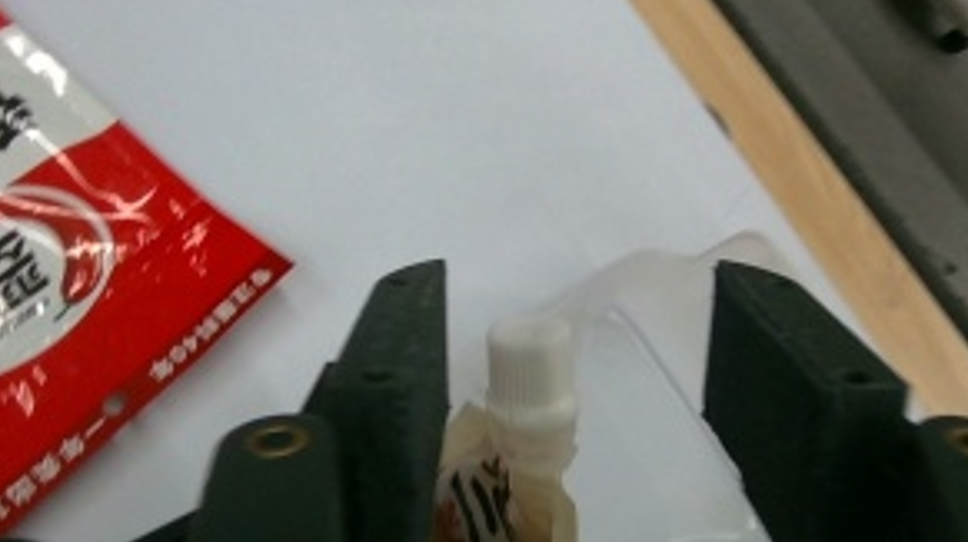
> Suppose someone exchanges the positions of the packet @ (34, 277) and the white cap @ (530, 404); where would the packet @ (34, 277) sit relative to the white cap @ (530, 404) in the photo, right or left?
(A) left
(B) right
(B) right
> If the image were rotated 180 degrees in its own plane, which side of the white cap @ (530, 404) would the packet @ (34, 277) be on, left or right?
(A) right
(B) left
(A) right
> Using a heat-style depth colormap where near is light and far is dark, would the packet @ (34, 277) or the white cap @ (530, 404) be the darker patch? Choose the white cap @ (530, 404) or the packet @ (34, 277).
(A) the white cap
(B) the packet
(B) the packet
